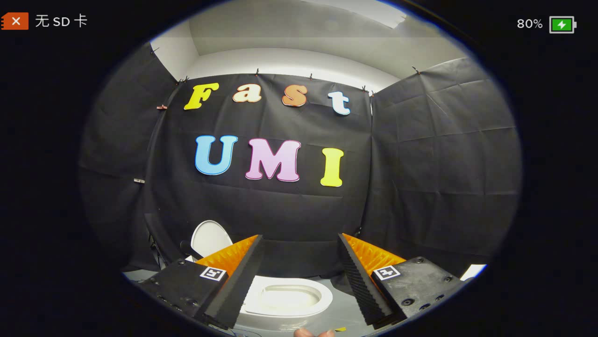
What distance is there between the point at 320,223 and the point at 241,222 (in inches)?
22.89

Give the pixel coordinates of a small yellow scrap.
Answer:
(340, 329)

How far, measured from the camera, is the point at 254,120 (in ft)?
3.380

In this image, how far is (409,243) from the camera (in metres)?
0.687

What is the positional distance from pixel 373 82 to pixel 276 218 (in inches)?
83.57

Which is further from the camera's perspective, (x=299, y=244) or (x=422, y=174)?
(x=299, y=244)

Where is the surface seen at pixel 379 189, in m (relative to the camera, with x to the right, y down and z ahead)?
(0.586, 0.165, 1.052)

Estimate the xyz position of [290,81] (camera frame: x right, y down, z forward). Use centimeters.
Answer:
(-11.6, -92.0, 111.9)

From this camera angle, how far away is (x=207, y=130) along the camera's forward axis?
941 mm

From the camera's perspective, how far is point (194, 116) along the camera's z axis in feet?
2.987

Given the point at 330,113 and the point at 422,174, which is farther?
the point at 330,113

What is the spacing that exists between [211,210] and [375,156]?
1.366m

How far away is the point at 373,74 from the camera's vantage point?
1.532 metres

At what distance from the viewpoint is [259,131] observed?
1.033m

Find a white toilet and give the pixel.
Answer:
(285, 300)

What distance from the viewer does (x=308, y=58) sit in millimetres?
1369

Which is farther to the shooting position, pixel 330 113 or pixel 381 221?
pixel 330 113

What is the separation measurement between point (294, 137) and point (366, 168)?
637mm

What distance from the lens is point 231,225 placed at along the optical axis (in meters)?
0.937

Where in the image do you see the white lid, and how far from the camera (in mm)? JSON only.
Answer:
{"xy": [210, 238], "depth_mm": 438}
